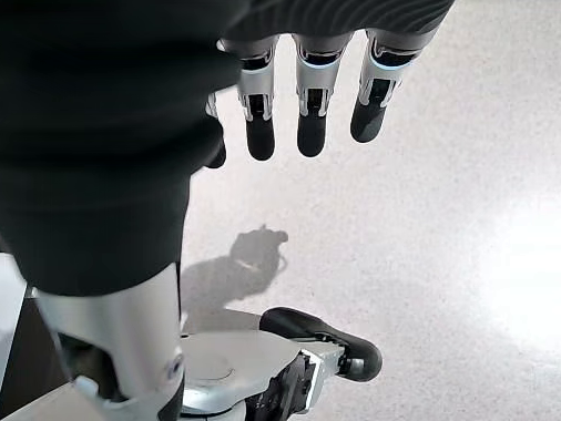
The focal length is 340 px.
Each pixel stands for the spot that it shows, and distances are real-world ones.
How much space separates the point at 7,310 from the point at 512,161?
88.2cm

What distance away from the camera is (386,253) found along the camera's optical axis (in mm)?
567

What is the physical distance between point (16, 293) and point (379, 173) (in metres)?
0.680

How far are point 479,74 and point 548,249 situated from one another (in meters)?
0.307

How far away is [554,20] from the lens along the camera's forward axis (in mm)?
553

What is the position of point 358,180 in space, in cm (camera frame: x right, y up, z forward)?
(14.1, 5.3, 61.6)

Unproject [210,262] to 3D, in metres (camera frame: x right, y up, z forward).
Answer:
(-0.143, -0.107, 0.691)

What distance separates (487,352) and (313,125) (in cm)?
49.3

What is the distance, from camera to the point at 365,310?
556mm

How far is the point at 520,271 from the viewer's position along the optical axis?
0.490 meters

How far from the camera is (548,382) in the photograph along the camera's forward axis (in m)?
0.445

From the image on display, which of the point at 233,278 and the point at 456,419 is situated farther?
the point at 233,278

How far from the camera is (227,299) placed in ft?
2.160

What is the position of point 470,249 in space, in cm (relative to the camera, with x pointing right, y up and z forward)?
(29.7, -6.3, 52.0)

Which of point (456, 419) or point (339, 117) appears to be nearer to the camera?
point (456, 419)

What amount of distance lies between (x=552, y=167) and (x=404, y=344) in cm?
35.0

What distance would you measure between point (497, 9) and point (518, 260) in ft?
1.417

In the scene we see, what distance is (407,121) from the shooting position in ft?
1.989

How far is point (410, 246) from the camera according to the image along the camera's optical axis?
21.82 inches

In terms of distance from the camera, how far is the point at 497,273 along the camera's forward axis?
50.0cm
